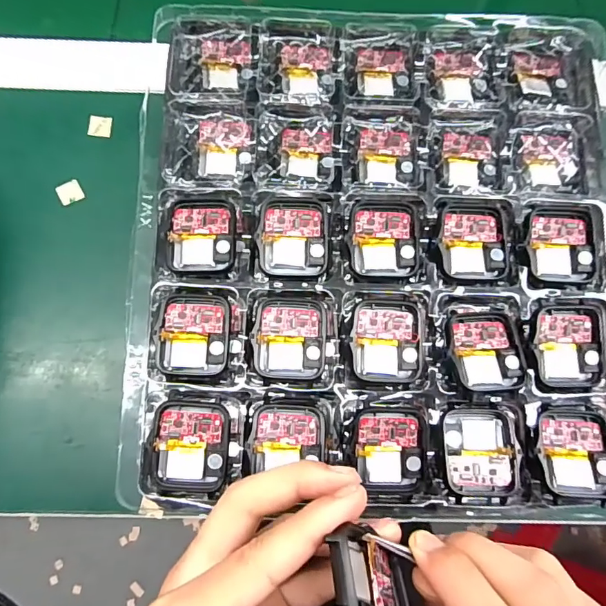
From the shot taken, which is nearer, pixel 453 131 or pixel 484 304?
pixel 484 304

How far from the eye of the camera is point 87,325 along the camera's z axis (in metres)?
0.304

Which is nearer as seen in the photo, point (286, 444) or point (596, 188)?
point (286, 444)

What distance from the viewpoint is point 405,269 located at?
0.252 meters

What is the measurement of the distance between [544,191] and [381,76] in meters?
0.122

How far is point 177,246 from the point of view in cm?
25.0

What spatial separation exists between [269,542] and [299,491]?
0.085 ft

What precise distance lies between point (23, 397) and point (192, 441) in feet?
0.479

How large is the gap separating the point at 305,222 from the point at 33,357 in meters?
0.202

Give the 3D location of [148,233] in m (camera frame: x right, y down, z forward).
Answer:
(-0.084, -0.036, 0.246)

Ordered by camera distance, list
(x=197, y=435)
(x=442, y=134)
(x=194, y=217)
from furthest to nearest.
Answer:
(x=442, y=134), (x=194, y=217), (x=197, y=435)

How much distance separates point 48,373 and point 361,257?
21.7 centimetres

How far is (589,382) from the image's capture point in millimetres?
242

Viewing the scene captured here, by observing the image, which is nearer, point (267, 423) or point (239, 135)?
point (267, 423)

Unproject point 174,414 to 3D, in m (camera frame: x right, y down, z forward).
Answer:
(-0.064, 0.056, 0.221)

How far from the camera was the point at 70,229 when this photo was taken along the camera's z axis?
1.048 ft

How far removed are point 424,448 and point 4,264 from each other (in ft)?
0.960

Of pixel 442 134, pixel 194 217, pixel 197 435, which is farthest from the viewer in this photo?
pixel 442 134

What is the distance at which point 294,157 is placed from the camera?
28.0 cm

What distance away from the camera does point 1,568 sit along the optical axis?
840 mm

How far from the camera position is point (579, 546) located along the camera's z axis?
3.306ft

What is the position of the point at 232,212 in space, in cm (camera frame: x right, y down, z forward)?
(-3.9, -4.8, 25.3)

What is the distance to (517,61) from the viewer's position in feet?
0.992
